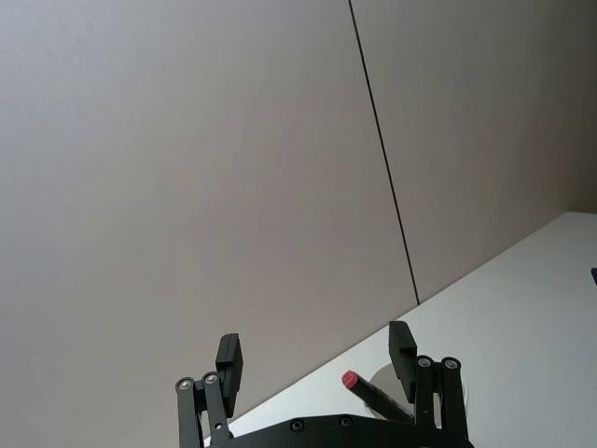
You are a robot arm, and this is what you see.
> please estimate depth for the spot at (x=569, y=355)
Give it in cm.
44.4 centimetres
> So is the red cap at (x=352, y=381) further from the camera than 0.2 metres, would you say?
yes
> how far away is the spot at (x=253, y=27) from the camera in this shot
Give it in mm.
436 millimetres
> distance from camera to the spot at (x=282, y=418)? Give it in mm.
474 millimetres
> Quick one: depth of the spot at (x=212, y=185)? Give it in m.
0.440 metres
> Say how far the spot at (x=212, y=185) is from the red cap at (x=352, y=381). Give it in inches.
10.5 inches
